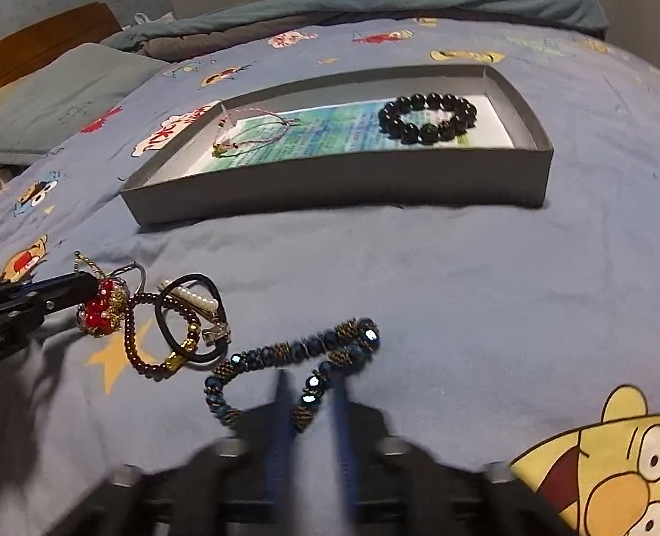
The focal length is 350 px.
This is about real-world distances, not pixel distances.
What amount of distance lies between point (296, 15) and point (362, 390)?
46.55 inches

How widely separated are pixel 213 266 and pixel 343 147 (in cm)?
13.9

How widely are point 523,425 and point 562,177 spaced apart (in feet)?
0.552

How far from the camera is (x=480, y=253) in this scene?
14.6 cm

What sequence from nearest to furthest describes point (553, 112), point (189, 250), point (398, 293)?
1. point (398, 293)
2. point (189, 250)
3. point (553, 112)

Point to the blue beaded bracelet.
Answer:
(296, 356)

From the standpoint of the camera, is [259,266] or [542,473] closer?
[542,473]

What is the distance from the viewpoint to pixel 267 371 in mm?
131

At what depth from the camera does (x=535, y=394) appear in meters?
0.096

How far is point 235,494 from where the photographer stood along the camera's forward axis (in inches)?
2.45

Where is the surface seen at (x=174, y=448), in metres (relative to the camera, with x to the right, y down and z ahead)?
(-0.062, 0.072, 0.115)

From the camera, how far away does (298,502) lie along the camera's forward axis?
3.68 inches

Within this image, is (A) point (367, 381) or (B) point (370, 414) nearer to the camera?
(B) point (370, 414)

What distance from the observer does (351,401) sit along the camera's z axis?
0.113 metres

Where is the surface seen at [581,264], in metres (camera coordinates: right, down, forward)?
(0.118, -0.005, 0.131)

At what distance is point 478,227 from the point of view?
0.158m

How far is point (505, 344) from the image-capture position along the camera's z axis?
112mm

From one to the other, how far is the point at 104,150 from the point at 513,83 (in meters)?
0.593
